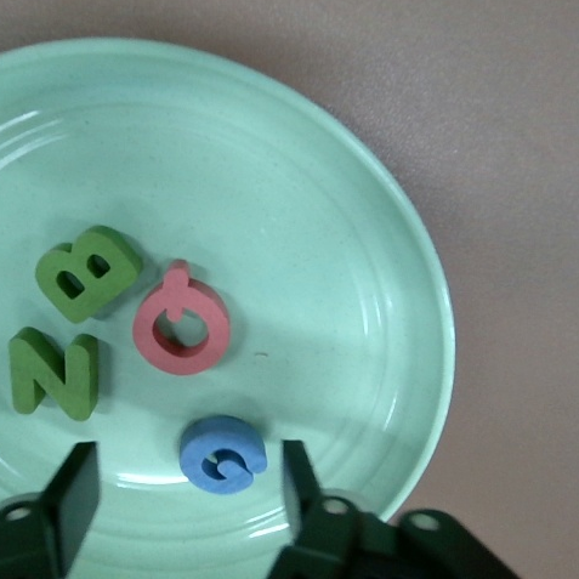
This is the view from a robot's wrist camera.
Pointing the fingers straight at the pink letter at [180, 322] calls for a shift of 0.3 centimetres left and 4.9 centimetres up.
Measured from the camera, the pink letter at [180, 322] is 16.0 centimetres away.
